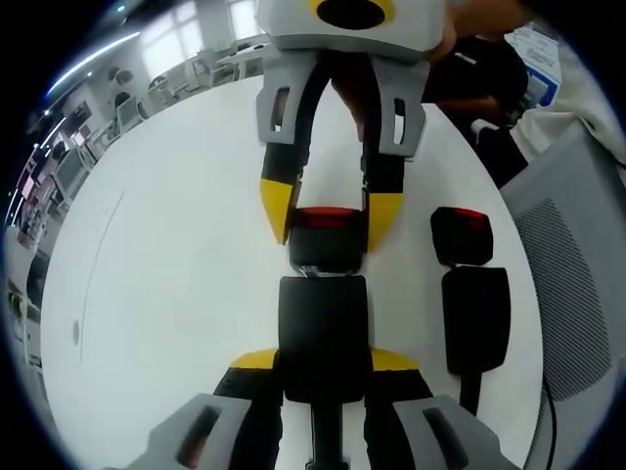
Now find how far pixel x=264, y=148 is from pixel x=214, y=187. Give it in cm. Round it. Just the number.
8
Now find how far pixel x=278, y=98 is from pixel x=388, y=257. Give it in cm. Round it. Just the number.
14
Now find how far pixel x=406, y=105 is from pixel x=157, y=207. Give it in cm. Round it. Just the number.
27
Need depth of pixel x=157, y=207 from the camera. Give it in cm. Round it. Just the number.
19
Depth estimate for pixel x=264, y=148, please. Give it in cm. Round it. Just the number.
22
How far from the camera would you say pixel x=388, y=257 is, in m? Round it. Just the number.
0.15
